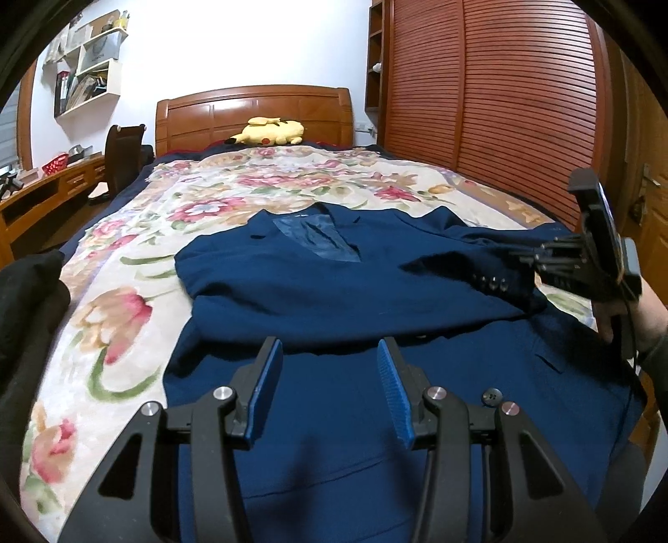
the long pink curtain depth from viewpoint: not found
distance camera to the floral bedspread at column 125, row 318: 0.25 m
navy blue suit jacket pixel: column 334, row 293
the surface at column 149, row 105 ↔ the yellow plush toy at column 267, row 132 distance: 1.01 m
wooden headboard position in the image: column 251, row 113
